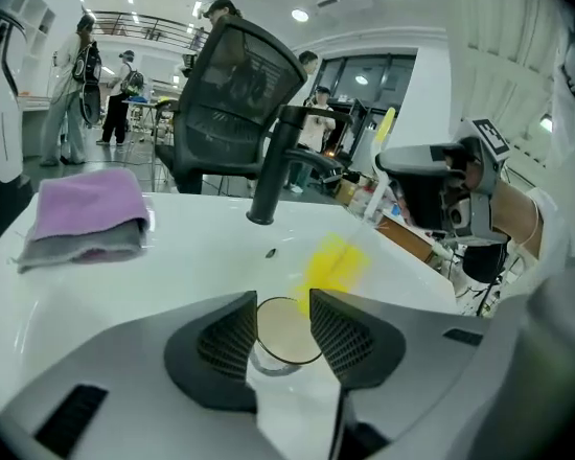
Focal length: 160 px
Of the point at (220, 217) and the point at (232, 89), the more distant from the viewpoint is the point at (232, 89).
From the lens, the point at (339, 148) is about 3.59 metres away.
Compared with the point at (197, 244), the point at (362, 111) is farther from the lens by 3.20 metres.
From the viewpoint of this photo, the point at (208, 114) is 0.49 metres away.
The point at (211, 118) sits 0.51 metres from the camera.
